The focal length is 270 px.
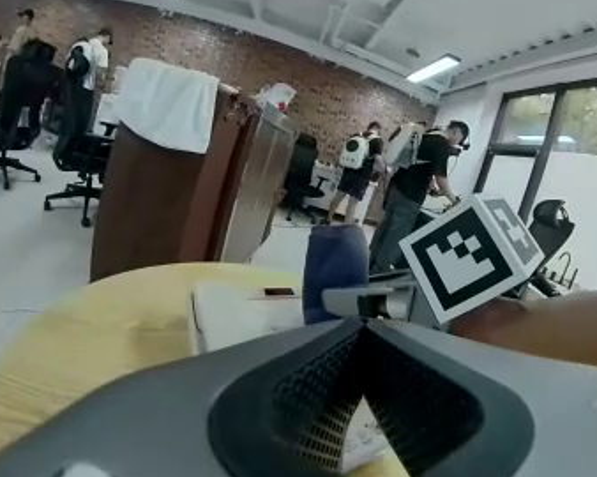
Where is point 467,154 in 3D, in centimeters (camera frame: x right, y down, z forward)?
(227.5, -110.9, 301.9)

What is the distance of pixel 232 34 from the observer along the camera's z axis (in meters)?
3.50

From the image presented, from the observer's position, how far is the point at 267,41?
11.631ft

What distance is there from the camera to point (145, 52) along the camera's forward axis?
3.49 meters

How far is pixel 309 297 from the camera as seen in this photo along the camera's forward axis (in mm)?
288

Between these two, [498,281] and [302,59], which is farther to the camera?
[302,59]

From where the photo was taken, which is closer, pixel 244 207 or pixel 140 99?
pixel 140 99

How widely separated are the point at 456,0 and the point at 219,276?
3.10 metres

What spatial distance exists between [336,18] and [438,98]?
7.629ft

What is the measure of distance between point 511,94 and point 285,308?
4009 mm

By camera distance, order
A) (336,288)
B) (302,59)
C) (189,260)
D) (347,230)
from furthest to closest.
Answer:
(302,59) > (189,260) > (347,230) > (336,288)

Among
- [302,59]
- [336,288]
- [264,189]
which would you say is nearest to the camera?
[336,288]

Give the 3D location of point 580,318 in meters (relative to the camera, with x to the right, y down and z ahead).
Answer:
(0.183, 0.065, 0.118)

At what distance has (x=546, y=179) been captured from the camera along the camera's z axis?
1988mm

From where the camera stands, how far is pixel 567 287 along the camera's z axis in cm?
157.9

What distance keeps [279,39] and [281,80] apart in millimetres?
679

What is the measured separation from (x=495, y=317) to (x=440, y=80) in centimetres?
470.0

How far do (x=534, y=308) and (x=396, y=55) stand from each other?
4.52 meters

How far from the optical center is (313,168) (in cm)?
370.7

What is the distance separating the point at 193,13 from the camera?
10.943 feet

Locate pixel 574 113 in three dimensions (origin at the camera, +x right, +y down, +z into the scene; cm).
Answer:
(280.0, -120.3, 161.5)

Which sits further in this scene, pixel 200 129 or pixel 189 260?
pixel 189 260

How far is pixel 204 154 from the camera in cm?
78.6
